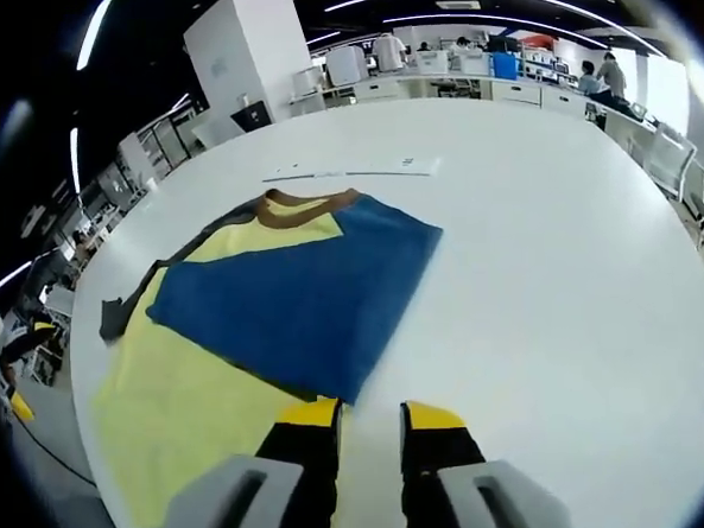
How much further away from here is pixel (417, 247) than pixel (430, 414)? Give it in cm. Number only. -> 11.0
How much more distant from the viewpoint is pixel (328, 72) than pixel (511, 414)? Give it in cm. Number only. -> 176.2
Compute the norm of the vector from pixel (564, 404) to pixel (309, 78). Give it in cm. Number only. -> 267.8
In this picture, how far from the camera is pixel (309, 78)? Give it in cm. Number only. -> 191.4
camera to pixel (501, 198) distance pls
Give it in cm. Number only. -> 22.0
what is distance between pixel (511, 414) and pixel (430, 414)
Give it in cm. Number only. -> 6.0
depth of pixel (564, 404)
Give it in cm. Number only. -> 8.5
